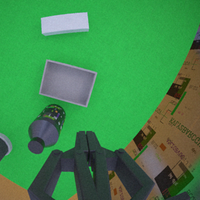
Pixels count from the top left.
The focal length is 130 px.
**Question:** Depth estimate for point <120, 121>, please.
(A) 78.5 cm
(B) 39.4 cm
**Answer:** B

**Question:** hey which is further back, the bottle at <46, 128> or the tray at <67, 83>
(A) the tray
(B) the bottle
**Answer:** A

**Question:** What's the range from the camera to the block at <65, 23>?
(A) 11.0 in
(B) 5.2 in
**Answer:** A

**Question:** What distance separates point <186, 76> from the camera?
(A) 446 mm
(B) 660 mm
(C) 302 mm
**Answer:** B

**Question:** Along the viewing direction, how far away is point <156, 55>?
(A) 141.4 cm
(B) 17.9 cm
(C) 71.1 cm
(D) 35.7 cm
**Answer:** D

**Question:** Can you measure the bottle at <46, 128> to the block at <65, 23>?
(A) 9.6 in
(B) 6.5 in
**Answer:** A

